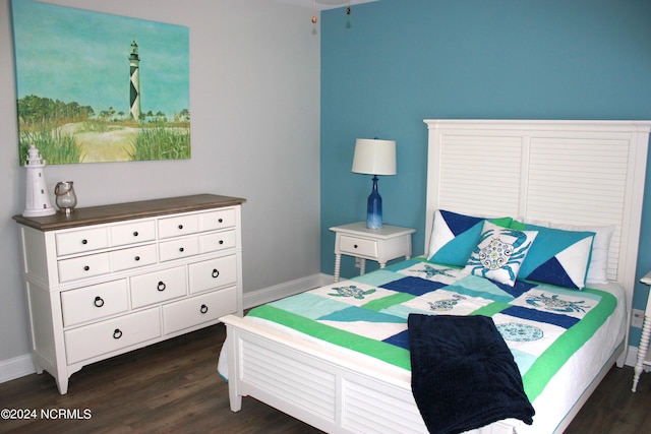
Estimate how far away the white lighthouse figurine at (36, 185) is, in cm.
305.7
